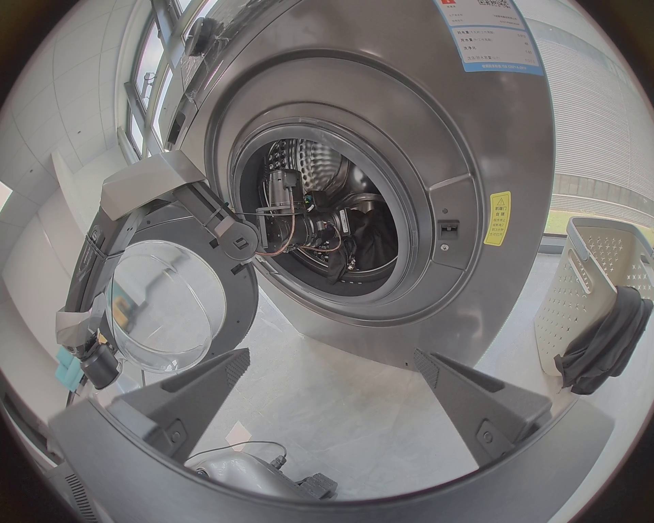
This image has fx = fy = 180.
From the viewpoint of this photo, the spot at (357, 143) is 14.4 cm away.
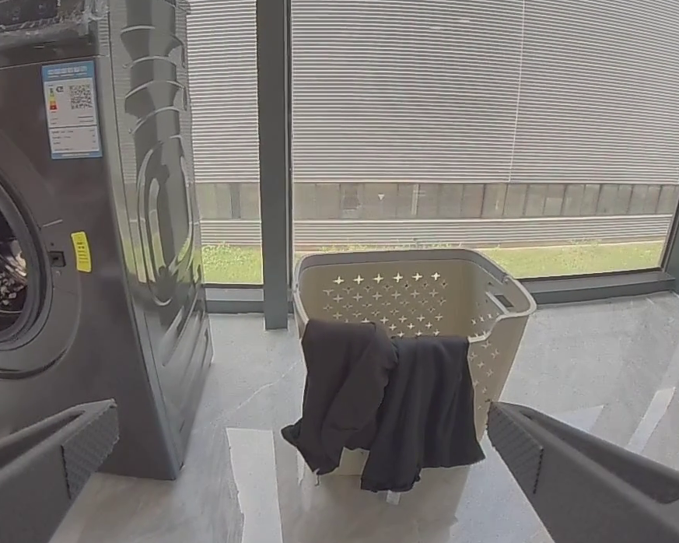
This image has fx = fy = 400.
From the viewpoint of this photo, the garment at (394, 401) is 57.9 cm away.
